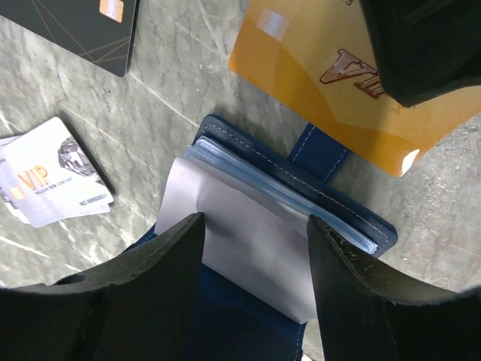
Operator: Filling the blank in 'the black card at pixel (x=87, y=25) is to the ___ of the orange-gold credit card at pixel (x=301, y=56)', which word makes it false, right or left?
Robot: right
Operator: Suppose a robot labels objects in order along a horizontal pass, and the black card at pixel (x=87, y=25) gets an earlier label than the orange-gold credit card at pixel (x=301, y=56). Did it start at the left or right?
Robot: left
